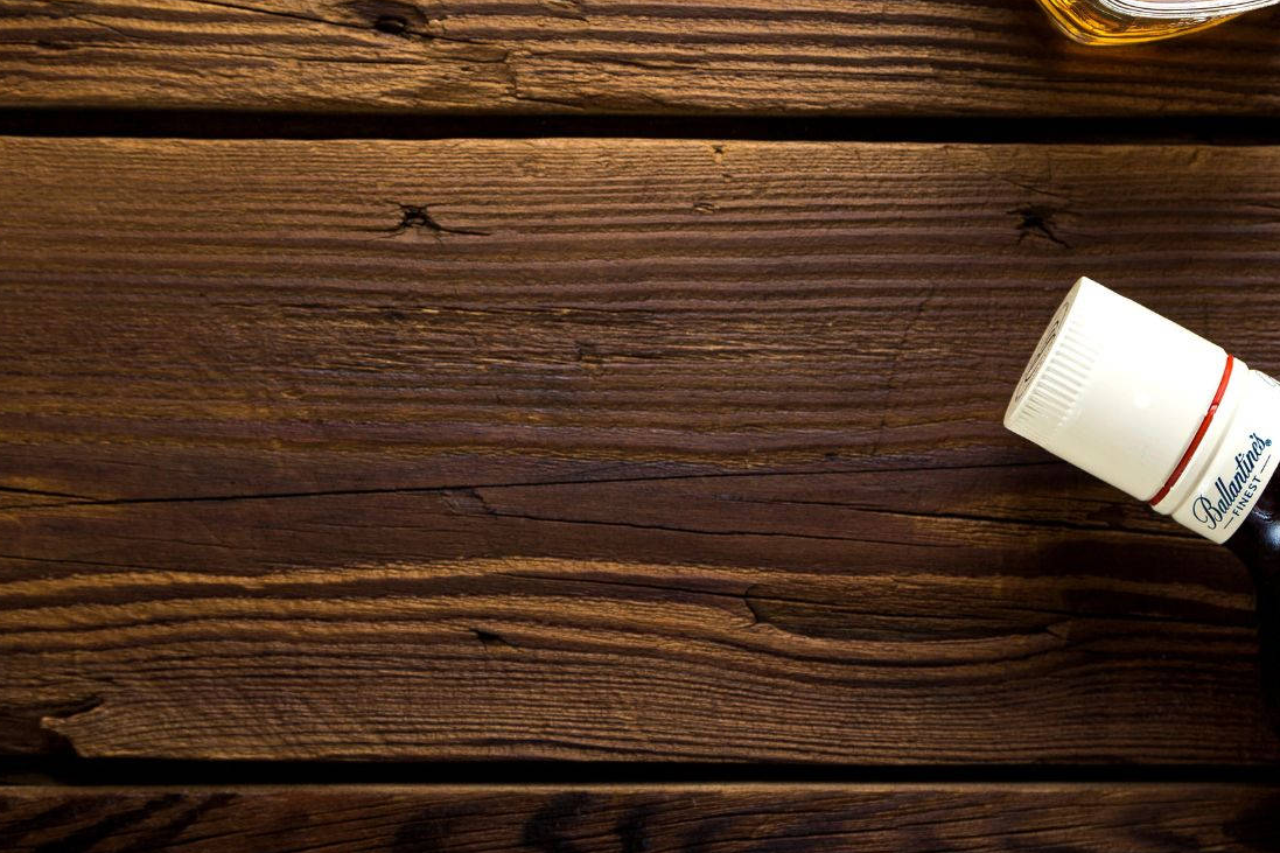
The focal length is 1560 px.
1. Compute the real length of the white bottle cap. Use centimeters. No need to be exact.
5 centimetres
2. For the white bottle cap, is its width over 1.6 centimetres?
yes
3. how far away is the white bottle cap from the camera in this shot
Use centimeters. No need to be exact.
26 centimetres
